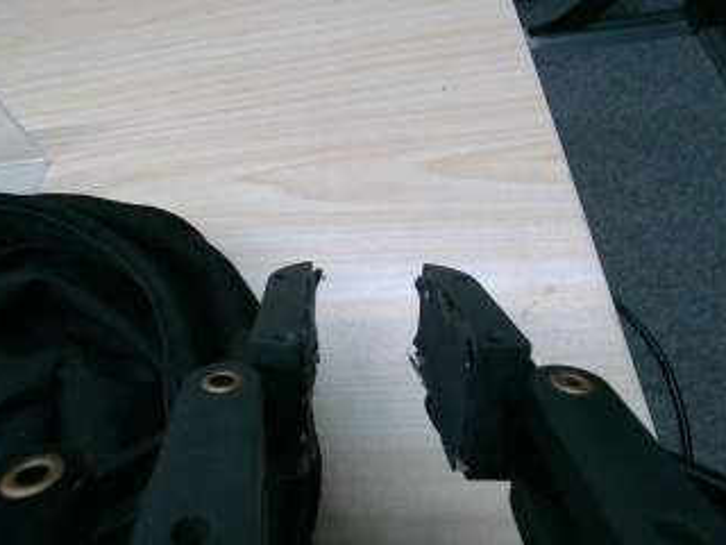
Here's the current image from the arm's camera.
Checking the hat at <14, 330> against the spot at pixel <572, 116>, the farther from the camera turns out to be the spot at pixel <572, 116>.
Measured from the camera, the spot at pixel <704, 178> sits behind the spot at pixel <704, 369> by 17.6 cm.
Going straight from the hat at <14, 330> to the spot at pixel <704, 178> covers 112.0 cm.
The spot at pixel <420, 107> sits 24.4 cm from the camera.
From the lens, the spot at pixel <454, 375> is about 8.3 cm away.
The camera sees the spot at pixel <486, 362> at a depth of 7.5 cm.
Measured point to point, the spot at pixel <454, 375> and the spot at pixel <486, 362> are 0.9 cm apart.
